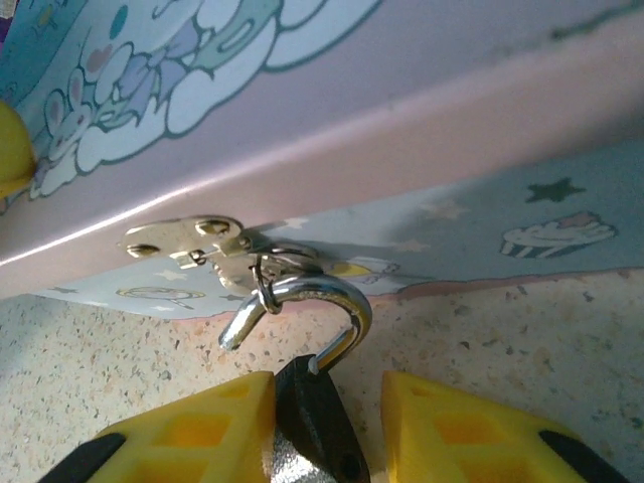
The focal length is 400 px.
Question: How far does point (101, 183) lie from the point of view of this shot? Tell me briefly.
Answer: The camera is 0.061 m from point (101, 183).

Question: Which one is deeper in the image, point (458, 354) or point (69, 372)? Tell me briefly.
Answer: Point (69, 372) lies farther out.

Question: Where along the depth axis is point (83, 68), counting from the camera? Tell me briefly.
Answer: 0.080 m from the camera.

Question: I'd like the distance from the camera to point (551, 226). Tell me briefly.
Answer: Depth: 0.064 m.

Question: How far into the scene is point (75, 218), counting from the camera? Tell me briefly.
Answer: 0.062 m or so.

